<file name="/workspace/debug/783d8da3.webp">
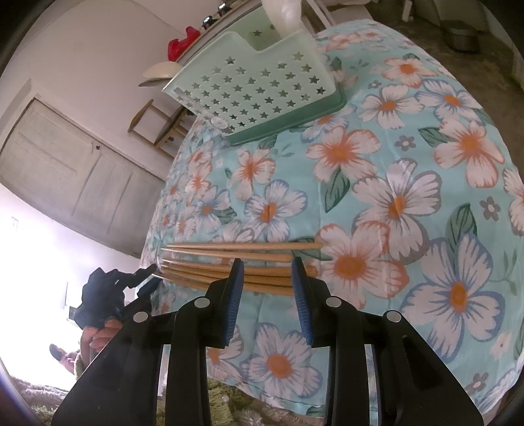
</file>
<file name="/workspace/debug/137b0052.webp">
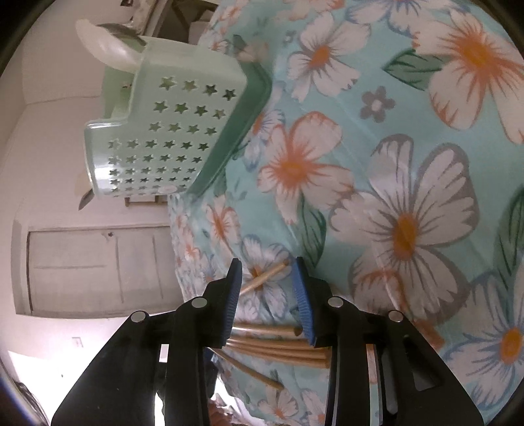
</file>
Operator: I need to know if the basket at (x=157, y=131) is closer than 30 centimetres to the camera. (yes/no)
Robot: Yes
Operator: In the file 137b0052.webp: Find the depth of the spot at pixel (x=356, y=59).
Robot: 7.2 centimetres
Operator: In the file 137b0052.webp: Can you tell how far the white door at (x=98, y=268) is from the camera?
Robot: 131.6 centimetres
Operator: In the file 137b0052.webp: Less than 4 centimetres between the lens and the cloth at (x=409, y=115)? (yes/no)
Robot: No
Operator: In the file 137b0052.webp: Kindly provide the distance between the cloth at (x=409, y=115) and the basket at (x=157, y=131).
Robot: 16.3 centimetres
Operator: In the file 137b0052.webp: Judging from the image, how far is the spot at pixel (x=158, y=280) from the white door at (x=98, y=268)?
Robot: 62.9 centimetres
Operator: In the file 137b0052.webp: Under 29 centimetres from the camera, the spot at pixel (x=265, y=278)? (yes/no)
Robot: Yes
